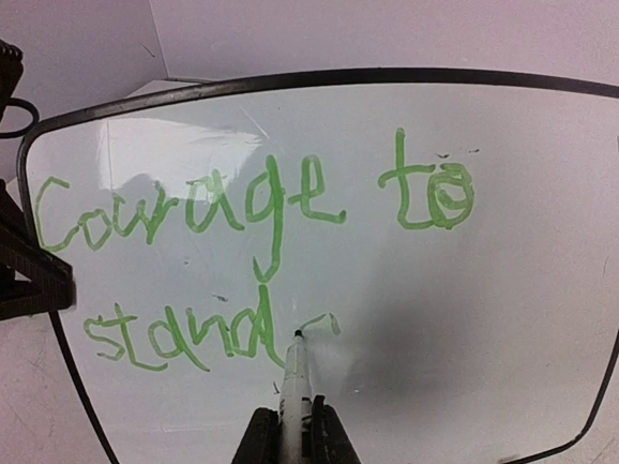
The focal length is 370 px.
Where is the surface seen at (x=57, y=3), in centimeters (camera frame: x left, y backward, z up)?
(44.0, -46.2, 41.1)

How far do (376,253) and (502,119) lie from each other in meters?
0.071

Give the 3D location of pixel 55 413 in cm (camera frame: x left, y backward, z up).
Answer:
(20.1, -22.1, -14.4)

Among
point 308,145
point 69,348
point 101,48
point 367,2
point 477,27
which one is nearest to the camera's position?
point 308,145

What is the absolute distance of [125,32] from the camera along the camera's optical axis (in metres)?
0.625

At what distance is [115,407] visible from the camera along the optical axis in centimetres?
15.6

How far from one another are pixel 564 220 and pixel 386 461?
141 millimetres

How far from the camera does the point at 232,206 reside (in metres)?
0.132

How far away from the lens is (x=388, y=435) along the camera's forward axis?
0.155m

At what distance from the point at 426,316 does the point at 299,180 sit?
0.073 meters

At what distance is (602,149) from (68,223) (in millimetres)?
232

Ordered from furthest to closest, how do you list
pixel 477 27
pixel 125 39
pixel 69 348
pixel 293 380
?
pixel 125 39 > pixel 477 27 > pixel 69 348 > pixel 293 380

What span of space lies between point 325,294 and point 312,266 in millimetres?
12

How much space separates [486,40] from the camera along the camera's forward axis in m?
0.409

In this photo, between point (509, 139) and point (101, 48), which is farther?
point (101, 48)

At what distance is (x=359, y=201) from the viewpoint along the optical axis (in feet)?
0.428

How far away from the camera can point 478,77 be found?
119mm

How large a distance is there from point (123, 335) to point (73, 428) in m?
0.156

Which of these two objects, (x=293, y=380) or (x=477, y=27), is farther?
(x=477, y=27)

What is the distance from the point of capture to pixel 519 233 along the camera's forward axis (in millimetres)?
132

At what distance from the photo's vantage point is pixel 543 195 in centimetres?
12.9

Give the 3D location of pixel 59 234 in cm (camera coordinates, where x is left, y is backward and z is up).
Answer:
(10.9, -13.5, 0.0)
